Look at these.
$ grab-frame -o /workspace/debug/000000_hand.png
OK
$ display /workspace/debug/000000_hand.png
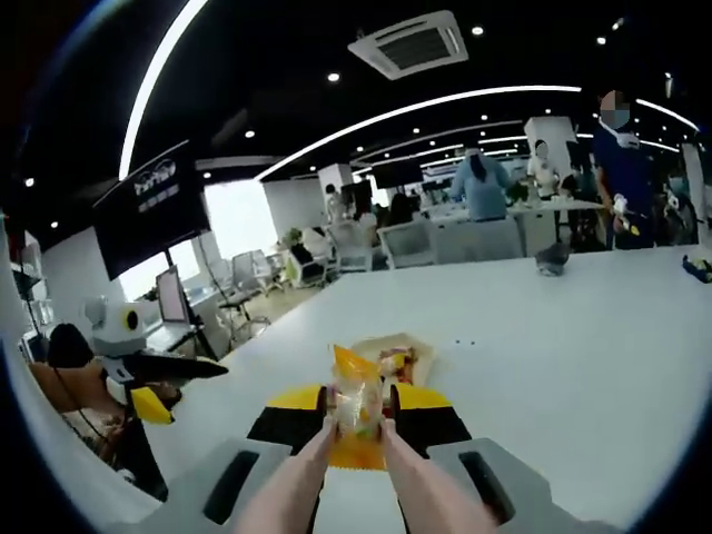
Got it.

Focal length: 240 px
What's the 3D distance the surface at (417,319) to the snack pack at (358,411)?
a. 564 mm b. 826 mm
a
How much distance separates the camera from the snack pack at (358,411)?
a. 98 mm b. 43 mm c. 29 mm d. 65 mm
a
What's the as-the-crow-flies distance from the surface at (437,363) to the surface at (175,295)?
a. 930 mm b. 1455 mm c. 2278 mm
a
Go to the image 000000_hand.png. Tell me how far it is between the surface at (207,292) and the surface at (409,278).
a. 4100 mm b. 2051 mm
b
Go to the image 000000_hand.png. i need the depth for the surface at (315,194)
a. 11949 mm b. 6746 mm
b
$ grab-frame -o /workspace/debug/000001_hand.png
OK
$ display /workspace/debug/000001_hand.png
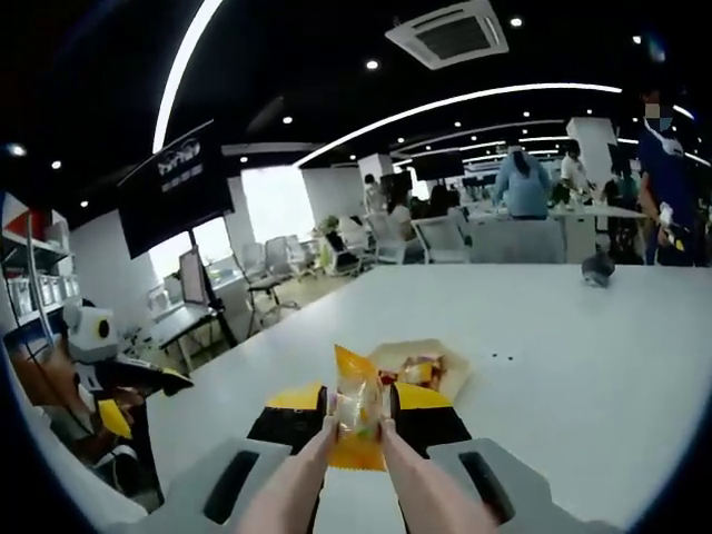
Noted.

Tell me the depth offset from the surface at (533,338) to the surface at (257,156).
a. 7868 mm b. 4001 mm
b
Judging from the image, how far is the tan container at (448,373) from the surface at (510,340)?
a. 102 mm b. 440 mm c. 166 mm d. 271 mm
c
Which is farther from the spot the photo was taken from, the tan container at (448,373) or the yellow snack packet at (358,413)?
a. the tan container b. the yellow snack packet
a
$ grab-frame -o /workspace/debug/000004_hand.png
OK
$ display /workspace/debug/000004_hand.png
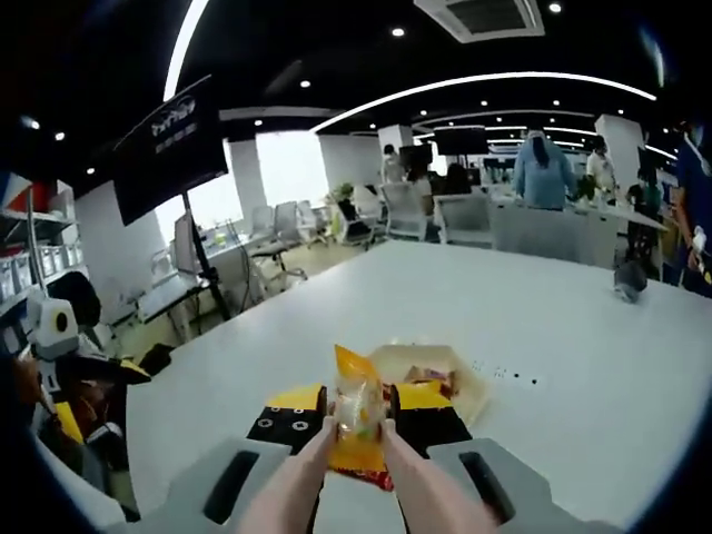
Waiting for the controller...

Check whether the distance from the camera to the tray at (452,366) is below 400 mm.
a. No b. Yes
b
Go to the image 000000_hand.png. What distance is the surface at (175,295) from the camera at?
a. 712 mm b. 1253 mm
a
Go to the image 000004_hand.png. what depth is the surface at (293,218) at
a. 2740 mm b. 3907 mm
a
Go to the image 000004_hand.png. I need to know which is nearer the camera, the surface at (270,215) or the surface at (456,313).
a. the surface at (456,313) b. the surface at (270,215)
a
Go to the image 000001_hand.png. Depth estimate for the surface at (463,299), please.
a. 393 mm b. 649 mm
b
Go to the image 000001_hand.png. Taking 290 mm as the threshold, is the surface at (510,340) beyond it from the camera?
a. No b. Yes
b
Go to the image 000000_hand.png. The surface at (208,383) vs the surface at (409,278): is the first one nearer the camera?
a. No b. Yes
b
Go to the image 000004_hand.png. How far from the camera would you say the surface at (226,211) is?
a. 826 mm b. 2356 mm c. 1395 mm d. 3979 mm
d
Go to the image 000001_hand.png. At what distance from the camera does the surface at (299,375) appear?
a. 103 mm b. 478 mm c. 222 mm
b
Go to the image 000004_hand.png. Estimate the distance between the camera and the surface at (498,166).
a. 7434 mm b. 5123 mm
b
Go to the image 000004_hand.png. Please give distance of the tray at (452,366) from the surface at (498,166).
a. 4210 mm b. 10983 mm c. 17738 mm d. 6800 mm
d
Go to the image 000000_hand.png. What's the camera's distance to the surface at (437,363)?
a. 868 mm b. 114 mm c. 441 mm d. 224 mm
c
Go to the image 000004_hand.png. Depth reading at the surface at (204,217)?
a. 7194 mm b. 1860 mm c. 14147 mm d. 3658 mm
d
